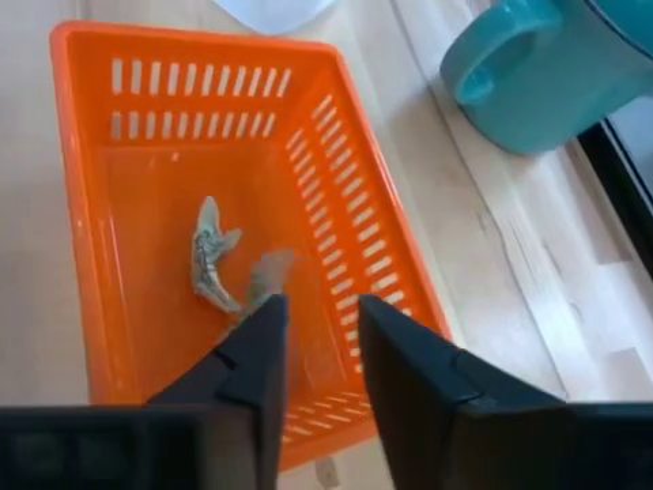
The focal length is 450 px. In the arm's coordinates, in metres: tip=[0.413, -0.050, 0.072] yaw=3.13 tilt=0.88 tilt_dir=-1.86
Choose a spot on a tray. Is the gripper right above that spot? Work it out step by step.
Tray: pixel (308, 164)
Going straight down, the gripper lands at: (253, 376)
Gap right in the image ≈ 0.019 m
Gap up in the image ≈ 0.096 m
Image right, in the arm's axes = (cos(yaw), sin(yaw)) = (cos(3.13), sin(3.13)) = (-1.000, 0.012)
Image up, in the arm's axes = (-sin(yaw), cos(yaw)) = (-0.012, -1.000)
Move = gap right × image right + gap up × image up = 0.019 × (-1.000, 0.012) + 0.096 × (-0.012, -1.000) = (-0.020, -0.096) m
Goal = tip + move = (0.413, -0.050) + (-0.020, -0.096) = (0.393, -0.146) m
Distance to move = √((-0.020)² + (-0.096)²) = 0.098 m
Lined up (within 0.02 m)? 0.098 ≥ 0.02, so no
